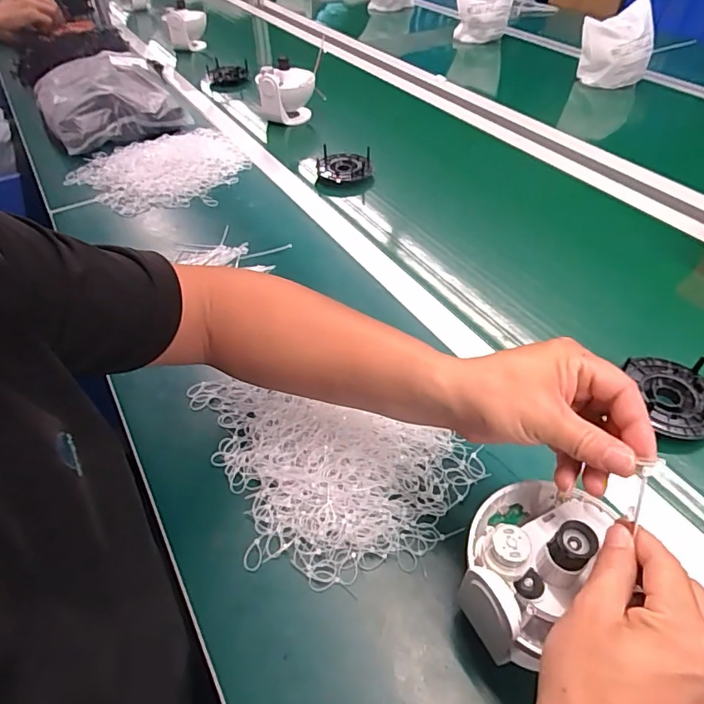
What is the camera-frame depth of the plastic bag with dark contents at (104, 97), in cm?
99.6
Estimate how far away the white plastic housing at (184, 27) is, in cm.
137.1
